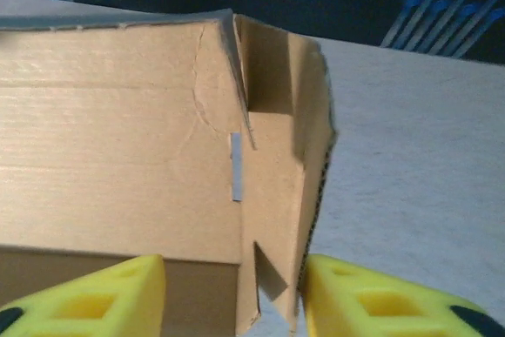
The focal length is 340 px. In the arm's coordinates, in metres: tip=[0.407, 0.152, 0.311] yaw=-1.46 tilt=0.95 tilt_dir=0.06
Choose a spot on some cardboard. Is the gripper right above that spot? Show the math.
Cardboard: at (107, 135)
Going straight down, the gripper lands at: (214, 310)
Error right in the image ~ -0.057 m
Error up in the image ~ 0.070 m
Image right, in the arm's axes = (cos(yaw), sin(yaw)) = (cos(-1.46), sin(-1.46)) = (0.111, -0.994)
Image up, in the arm's axes = (-sin(yaw), cos(yaw)) = (0.994, 0.111)
Move = error right * image right + error up * image up = -0.057 * (0.111, -0.994) + 0.070 * (0.994, 0.111) = (0.063, 0.064) m
Target = tip + move = (0.407, 0.152) + (0.063, 0.064) = (0.470, 0.216) m
Length of the move = sqrt(0.063**2 + 0.064**2) = 0.090 m
Lined up (within 0.02 m)? 0.090 >= 0.02, so no
